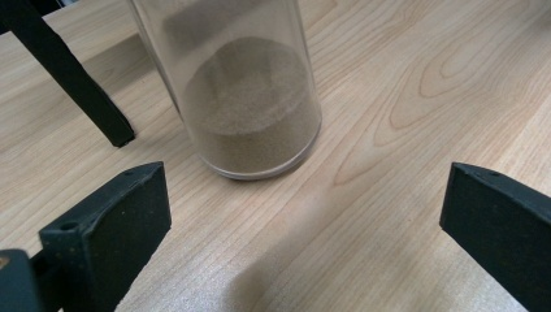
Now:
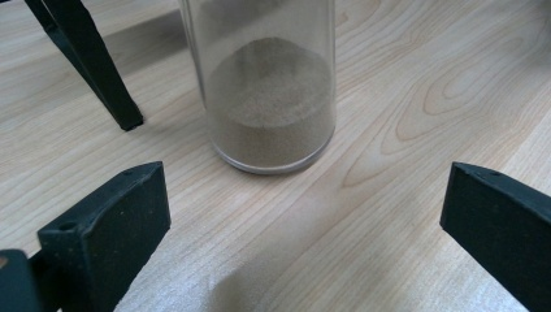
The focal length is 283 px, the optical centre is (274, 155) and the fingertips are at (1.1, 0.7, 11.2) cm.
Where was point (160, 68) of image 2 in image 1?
[151, 79]
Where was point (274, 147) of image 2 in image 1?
[255, 152]
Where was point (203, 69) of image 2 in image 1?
[172, 85]
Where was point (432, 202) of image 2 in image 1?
[429, 193]
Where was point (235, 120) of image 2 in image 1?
[210, 130]
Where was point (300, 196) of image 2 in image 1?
[290, 199]
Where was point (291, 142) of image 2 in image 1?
[271, 145]
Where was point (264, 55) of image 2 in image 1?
[238, 57]
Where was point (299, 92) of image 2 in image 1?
[275, 93]
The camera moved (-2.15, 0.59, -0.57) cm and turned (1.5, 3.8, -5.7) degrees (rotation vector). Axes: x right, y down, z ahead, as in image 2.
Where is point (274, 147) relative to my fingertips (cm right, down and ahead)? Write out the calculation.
Same point in image 1: (255, 152)
Lens distortion: small
Without the rotation = (255, 152) rotated by (-1.5, -3.8, 5.7) degrees = (236, 157)
Shift in x = 236 − 274 = -38 px
Pixels from centre = 236 − 274 = -38 px
Depth = (focal length × move right − pixels from centre × move ahead) / shift = (283 × (-2.15) − (-38) × (-0.57)) / (-38) = (-608.45 − 21.66) / (-38) = -630.11 / (-38) = 16.6 cm
Right of the camera = (x − centre x) × depth / focal length = (274 − 274) × 16.6 / 283 = 0.0 cm
Down from the camera = (y − centre y) × depth / focal length = (147 − 155) × 16.6 / 283 = -0.5 cm
Offset = (right, down, depth) − fingertips = (0.0, -0.5, 16.6) − (1.1, 0.7, 11.2) = (-1.1, -1.2, 5.4) cm
Between the fingers? no
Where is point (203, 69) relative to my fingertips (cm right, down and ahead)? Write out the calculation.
Same point in image 1: (172, 85)
Lens distortion: small
Without the rotation = (172, 85) rotated by (-1.5, -3.8, 5.7) degrees = (158, 80)
Shift in x = 158 − 203 = -45 px
Pixels from centre = 158 − 274 = -116 px
Depth = (focal length × move right − pixels from centre × move ahead) / shift = (283 × (-2.15) − (-116) × (-0.57)) / (-45) = (-608.45 − 66.12) / (-45) = -674.57 / (-45) = 15.0 cm
Right of the camera = (x − centre x) × depth / focal length = (203 − 274) × 15.0 / 283 = -3.8 cm
Down from the camera = (y − centre y) × depth / focal length = (69 − 155) × 15.0 / 283 = -4.6 cm
Offset = (right, down, depth) − fingertips = (-3.8, -4.6, 15.0) − (1.1, 0.7, 11.2) = (-4.9, -5.3, 3.8) cm
Between the fingers? no
